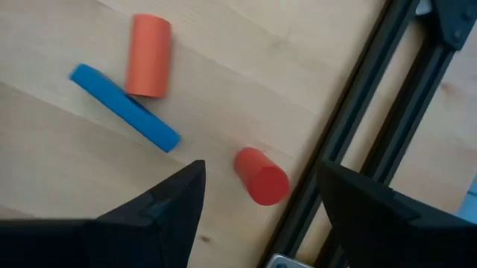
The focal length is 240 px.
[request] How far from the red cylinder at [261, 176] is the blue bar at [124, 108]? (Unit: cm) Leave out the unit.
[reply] 11.4
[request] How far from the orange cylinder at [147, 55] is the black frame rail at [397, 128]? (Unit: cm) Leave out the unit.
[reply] 22.9
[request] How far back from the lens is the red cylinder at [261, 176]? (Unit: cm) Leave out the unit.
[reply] 16.9
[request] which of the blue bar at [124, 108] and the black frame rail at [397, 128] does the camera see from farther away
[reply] black frame rail
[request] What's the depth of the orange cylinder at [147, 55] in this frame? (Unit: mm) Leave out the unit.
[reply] 183
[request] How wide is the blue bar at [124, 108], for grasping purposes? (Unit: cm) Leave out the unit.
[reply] 1.6
